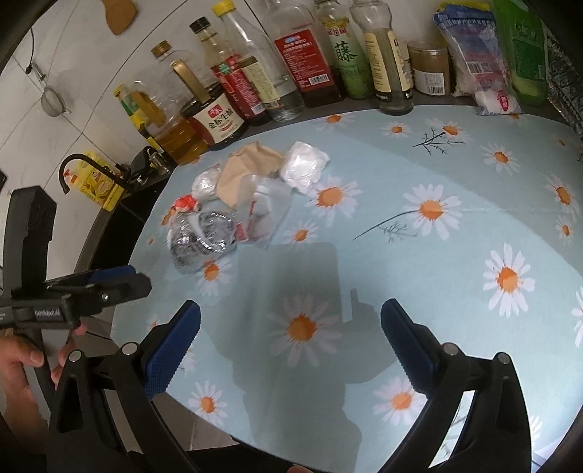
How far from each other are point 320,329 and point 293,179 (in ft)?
0.499

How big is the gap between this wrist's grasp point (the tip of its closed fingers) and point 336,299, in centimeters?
6.3

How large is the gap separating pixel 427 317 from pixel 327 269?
0.096 m

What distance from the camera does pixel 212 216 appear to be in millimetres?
228

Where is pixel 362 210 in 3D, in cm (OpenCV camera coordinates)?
(7.1, -3.0, 20.7)

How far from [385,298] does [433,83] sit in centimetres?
32.0

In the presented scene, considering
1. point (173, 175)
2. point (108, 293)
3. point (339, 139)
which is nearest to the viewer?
point (108, 293)

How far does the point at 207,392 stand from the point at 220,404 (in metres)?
0.020

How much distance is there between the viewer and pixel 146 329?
26.4 cm

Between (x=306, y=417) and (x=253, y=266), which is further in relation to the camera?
(x=253, y=266)

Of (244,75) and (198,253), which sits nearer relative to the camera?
(198,253)

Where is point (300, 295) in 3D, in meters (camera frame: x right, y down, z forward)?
(0.010, 0.048, 0.194)

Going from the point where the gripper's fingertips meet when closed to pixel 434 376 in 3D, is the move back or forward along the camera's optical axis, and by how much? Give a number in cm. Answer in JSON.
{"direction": "back", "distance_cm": 7.4}

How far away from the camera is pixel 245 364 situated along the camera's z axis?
18.2 centimetres

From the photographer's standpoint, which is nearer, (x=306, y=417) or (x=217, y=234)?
(x=306, y=417)

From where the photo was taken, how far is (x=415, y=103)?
245mm

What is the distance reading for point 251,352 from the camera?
0.609 ft

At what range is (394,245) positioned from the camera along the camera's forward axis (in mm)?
176

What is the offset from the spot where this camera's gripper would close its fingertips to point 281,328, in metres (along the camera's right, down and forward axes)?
(-0.008, 0.040, 0.057)

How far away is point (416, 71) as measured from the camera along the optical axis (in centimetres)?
22.0

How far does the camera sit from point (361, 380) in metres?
0.137

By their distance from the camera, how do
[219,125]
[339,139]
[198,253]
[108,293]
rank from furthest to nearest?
[219,125] → [339,139] → [198,253] → [108,293]

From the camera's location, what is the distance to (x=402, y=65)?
186mm

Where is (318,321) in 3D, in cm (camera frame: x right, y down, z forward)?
(2.4, 6.6, 17.5)

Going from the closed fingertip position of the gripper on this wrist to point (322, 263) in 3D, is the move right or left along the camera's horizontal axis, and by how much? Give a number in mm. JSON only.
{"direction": "right", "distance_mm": 29}

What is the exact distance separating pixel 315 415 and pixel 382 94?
1.188ft

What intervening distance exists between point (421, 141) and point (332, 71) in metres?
0.188
